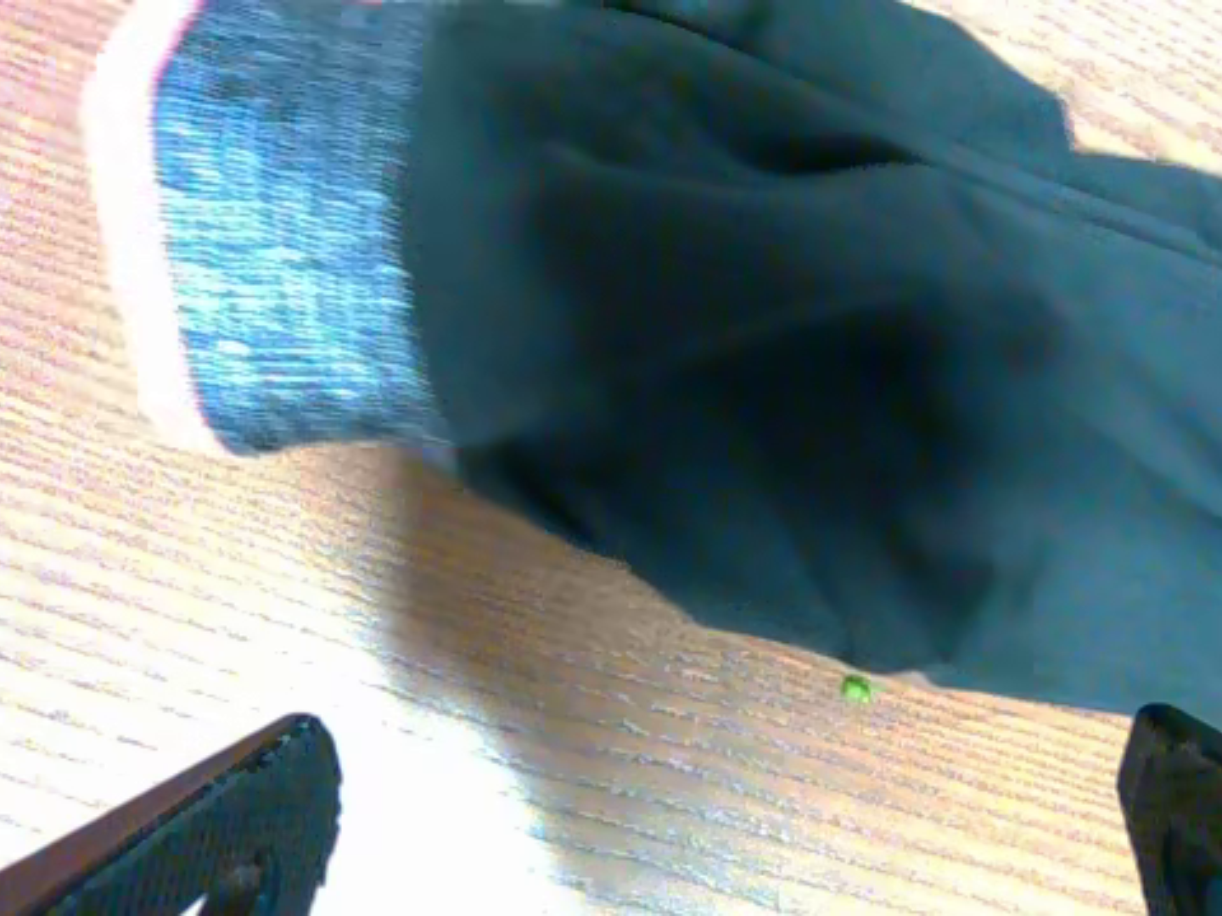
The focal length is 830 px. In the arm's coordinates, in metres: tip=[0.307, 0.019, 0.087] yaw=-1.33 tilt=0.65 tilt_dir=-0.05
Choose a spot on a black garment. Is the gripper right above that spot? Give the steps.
Black garment: pixel (1032, 418)
Going straight down, the gripper lands at: (615, 673)
Gap right in the image ≈ 0.104 m
Gap up in the image ≈ 0.064 m
Image right, in the arm's axes = (cos(yaw), sin(yaw)) = (cos(-1.33), sin(-1.33)) = (0.238, -0.971)
Image up, in the arm's axes = (-sin(yaw), cos(yaw)) = (0.971, 0.238)
Move = gap right × image right + gap up × image up = 0.104 × (0.238, -0.971) + 0.064 × (0.971, 0.238) = (0.087, -0.086) m
Goal = tip + move = (0.307, 0.019) + (0.087, -0.086) = (0.394, -0.067) m
Distance to move = √(0.087² + (-0.086)²) = 0.122 m
Lined up (within 0.02 m)? 0.122 ≥ 0.02, so no
